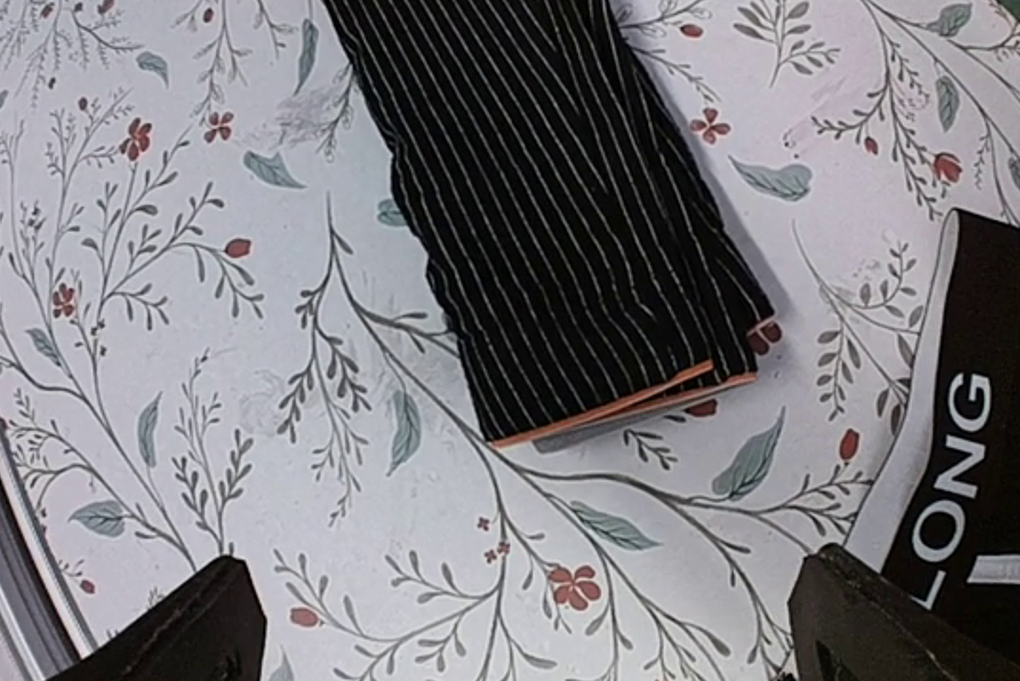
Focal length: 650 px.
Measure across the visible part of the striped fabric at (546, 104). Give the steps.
Actual size ≈ 9.0 cm
Edges: (394, 162), (644, 68)
Size in the image = √((644 − 394)² + (162 − 68)²) = 267 px
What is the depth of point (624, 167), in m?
0.20
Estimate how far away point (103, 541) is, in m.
0.20
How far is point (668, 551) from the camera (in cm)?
17.7
